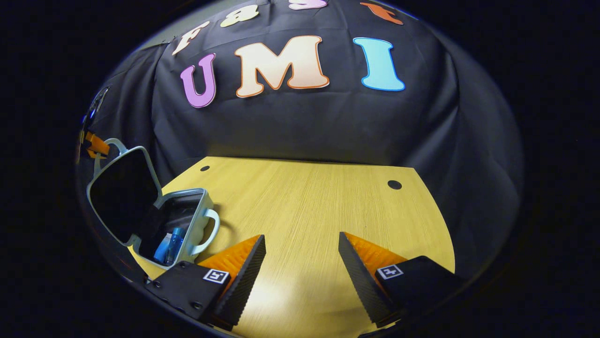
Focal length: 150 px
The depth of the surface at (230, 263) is 3.4 inches.
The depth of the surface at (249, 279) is 3.2 inches.
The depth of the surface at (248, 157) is 28.6 inches.
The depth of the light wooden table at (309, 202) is 17.3 inches.
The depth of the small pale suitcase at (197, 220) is 12.0 inches.
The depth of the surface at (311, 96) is 18.7 inches.
